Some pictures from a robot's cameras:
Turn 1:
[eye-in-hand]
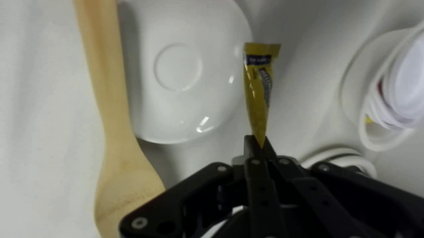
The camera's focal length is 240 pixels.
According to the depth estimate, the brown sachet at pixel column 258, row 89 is 142 millimetres from the camera.
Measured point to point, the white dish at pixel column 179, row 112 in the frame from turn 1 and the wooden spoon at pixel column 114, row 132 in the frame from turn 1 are 55 millimetres apart.
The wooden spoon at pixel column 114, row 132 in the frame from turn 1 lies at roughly 190 millimetres from the camera.
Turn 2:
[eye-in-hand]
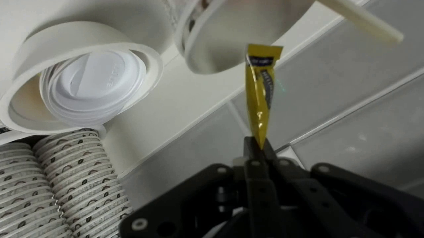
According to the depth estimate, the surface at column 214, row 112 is 376 millimetres from the camera.
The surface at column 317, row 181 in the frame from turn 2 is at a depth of 104 millimetres.
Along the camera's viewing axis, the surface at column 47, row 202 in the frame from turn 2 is 301 millimetres out.
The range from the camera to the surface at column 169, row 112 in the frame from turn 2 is 397 millimetres.
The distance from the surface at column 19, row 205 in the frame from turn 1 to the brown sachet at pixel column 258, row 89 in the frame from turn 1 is 205 millimetres.
